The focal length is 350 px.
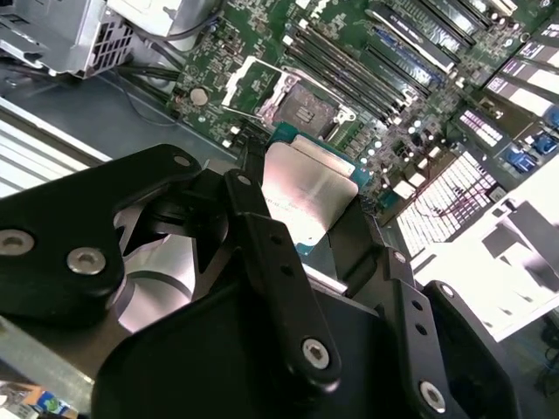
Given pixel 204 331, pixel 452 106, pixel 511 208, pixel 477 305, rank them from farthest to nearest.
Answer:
pixel 477 305 → pixel 452 106 → pixel 511 208 → pixel 204 331

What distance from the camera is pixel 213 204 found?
102mm

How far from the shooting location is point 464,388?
9.1 centimetres

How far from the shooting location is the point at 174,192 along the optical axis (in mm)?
97

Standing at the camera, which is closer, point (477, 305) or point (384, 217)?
point (384, 217)

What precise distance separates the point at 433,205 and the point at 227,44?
0.285 m

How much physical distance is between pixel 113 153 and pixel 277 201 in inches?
8.22

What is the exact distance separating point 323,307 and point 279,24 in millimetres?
351

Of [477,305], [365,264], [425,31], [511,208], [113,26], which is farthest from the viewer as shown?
[477,305]

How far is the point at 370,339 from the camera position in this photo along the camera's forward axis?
0.267 feet

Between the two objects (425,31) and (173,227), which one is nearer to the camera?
(173,227)

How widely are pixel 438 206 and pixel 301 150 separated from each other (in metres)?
0.282

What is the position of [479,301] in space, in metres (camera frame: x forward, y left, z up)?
(0.577, -0.338, -0.157)

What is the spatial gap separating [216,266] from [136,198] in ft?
0.092

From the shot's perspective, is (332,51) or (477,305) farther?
(477,305)

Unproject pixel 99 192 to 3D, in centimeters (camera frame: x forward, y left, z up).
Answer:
(7.9, 4.1, 0.4)

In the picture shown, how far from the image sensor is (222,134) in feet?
1.405

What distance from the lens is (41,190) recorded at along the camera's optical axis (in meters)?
0.072

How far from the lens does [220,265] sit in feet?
0.309

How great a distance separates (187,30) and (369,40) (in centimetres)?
18.6

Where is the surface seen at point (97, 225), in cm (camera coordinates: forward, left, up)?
(7.1, 3.7, -0.4)

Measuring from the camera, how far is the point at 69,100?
324mm

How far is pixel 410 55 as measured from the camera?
0.365m
